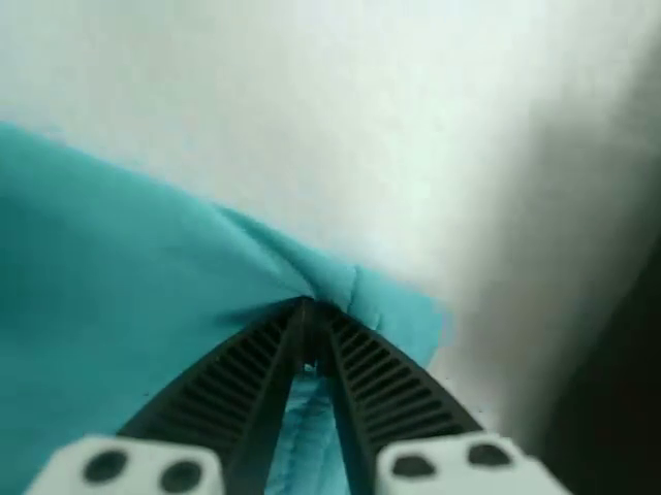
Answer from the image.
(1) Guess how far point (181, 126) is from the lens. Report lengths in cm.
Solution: I'd estimate 11.3 cm.
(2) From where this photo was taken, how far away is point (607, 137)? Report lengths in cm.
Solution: Maybe 11.6 cm.
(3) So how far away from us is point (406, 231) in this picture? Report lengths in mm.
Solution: It's 119 mm away.
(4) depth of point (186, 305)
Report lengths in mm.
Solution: Roughly 122 mm from the viewpoint.
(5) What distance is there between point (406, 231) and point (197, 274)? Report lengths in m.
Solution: Roughly 0.055 m in a straight line.
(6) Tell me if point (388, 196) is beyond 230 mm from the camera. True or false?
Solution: false
